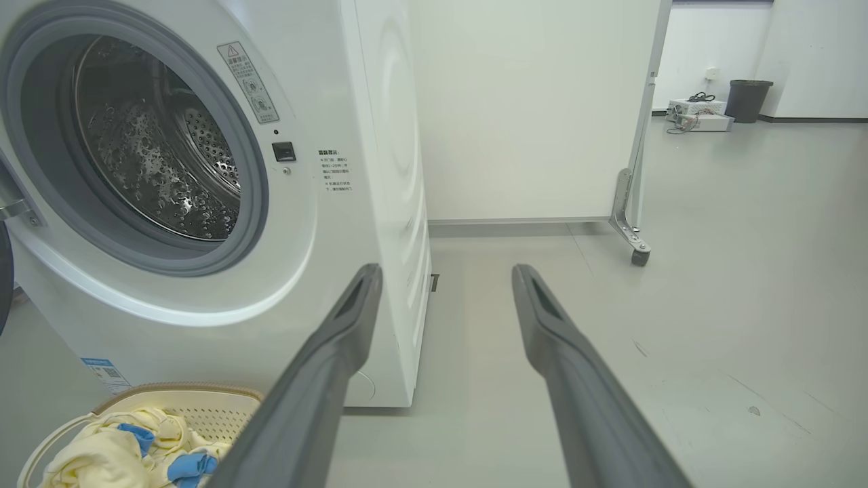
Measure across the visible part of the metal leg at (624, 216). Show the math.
True size ≈ 25.3 cm
Edges: (617, 182), (636, 265)
Apparent size = √((636 − 617)² + (265 − 182)²) = 85 px
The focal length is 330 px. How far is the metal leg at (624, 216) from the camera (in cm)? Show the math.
Distance = focal length × true size / apparent size = 330 × 25.3 / 85 = 98.2 cm
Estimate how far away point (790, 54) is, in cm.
203.0
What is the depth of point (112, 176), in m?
0.500
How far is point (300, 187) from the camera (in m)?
0.384
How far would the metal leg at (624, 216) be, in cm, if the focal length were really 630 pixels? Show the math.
Distance = focal length × true size / apparent size = 630 × 25.3 / 85 = 187.5 cm
